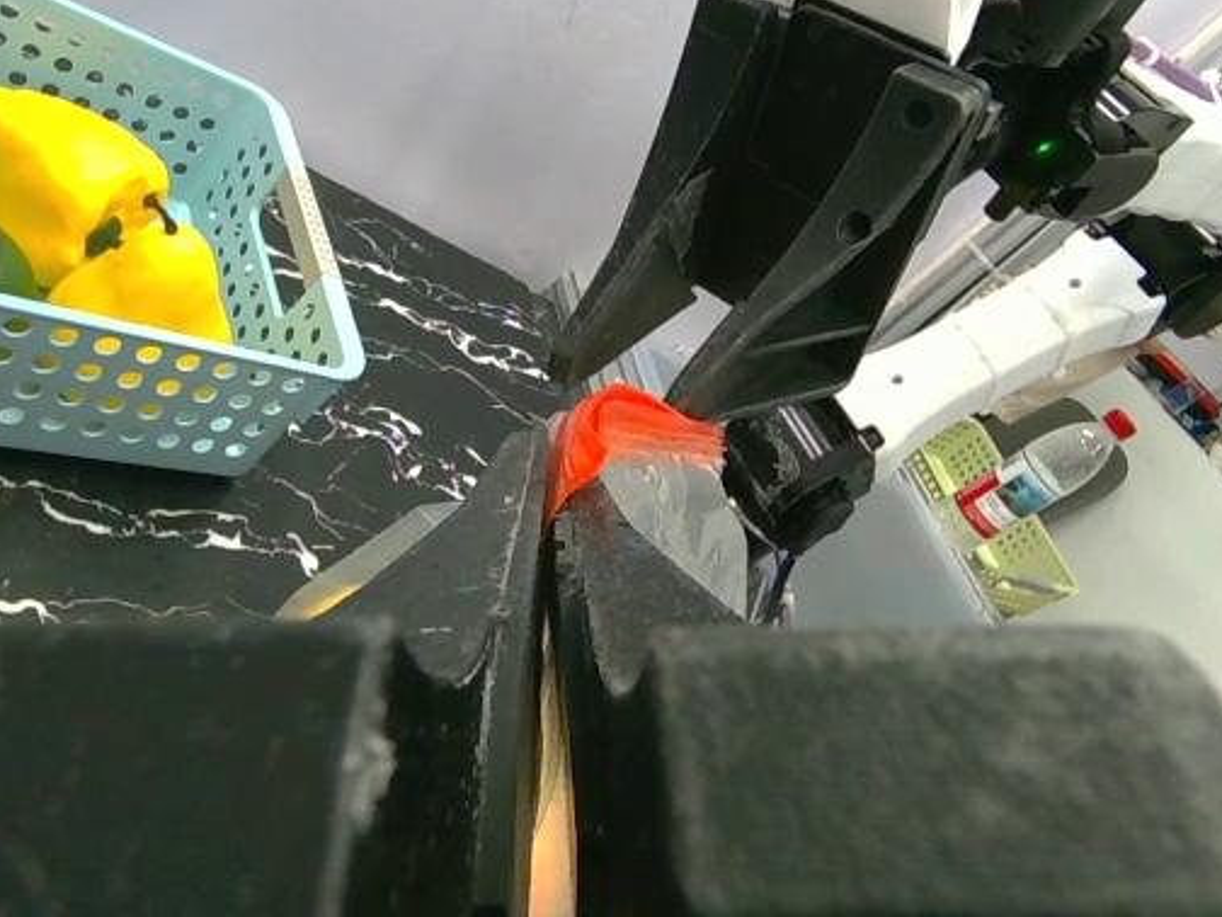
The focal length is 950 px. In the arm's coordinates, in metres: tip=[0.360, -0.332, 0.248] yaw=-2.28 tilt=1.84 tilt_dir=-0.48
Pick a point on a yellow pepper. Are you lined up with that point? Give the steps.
Yellow pepper: pixel (37, 163)
Going straight down, the gripper lands: below the image
Gap right in the image ≈ -0.142 m
Gap up in the image ≈ 0.248 m
Image right, in the arm's axes = (cos(yaw), sin(yaw)) = (cos(-2.28), sin(-2.28)) = (-0.651, -0.759)
Image up, in the arm's axes = (-sin(yaw), cos(yaw)) = (0.759, -0.651)
Move = gap right × image right + gap up × image up = -0.142 × (-0.651, -0.759) + 0.248 × (0.759, -0.651) = (0.281, -0.054) m
Goal = tip + move = (0.360, -0.332) + (0.281, -0.054) = (0.641, -0.386) m
Distance to move = √(0.281² + (-0.054)²) = 0.286 m
Lined up (within 0.02 m)? 0.286 ≥ 0.02, so no
